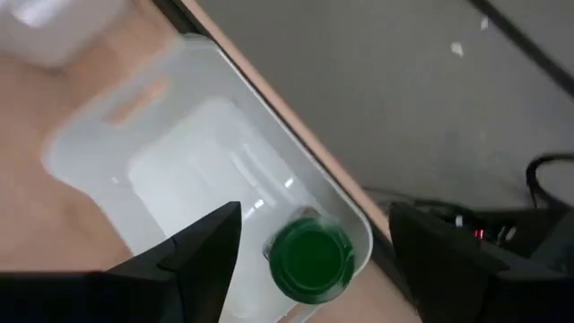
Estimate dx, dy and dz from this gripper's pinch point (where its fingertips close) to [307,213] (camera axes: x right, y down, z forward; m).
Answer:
(0.007, 0.026, 0.150)

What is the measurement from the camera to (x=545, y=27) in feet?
3.94

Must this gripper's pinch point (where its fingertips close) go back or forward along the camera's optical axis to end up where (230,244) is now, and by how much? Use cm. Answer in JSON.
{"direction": "back", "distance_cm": 1.9}

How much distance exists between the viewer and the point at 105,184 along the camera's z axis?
0.745ft

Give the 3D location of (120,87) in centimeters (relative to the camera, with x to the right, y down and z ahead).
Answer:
(-11.6, -5.3, 20.0)

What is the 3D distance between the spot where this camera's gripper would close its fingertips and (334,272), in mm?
55

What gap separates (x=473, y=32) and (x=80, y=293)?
4.950ft

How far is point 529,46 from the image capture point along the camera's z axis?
1180mm

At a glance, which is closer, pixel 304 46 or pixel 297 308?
pixel 297 308

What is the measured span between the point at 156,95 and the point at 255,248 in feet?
0.50

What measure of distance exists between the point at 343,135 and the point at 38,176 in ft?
3.17

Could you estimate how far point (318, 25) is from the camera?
120.0 cm

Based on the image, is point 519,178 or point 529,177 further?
point 519,178

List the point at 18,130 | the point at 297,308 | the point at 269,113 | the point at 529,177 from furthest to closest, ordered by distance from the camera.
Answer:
the point at 529,177, the point at 18,130, the point at 297,308, the point at 269,113

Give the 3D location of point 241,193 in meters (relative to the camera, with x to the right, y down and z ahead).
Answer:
(-0.042, 0.027, 0.264)

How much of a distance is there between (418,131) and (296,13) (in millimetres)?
693

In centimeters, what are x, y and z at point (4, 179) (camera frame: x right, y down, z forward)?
(-26.6, 1.6, 27.1)

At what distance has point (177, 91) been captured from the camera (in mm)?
237

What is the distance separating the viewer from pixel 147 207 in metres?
0.26

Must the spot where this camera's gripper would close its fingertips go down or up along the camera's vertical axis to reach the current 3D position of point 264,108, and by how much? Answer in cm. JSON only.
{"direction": "up", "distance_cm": 5.6}

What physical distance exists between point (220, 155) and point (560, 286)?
0.818 ft

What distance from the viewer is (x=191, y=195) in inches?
10.42

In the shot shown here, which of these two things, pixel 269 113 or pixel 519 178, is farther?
pixel 519 178

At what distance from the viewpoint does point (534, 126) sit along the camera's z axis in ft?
3.67

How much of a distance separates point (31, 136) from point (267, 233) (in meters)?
0.25

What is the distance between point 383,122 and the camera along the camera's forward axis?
112.5cm

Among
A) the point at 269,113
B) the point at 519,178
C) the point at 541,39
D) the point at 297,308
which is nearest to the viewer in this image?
the point at 269,113
